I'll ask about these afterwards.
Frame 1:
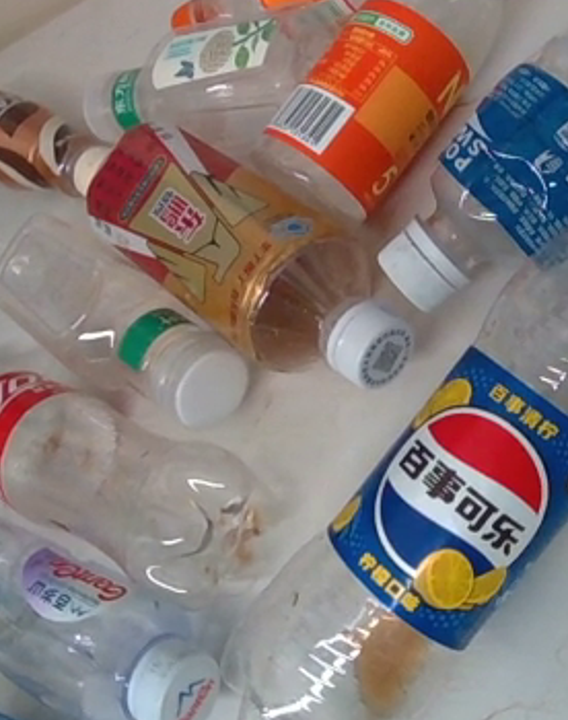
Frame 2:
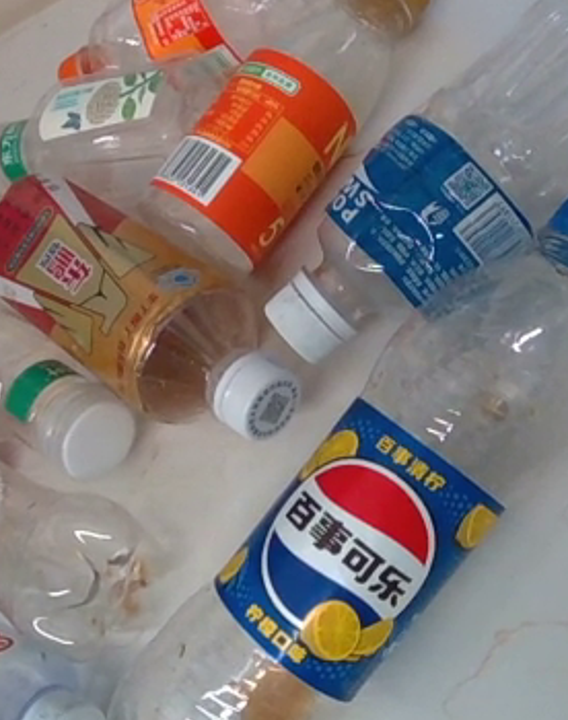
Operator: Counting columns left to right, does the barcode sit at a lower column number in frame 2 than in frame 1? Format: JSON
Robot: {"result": "yes"}
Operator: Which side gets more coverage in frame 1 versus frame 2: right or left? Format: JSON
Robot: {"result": "left"}
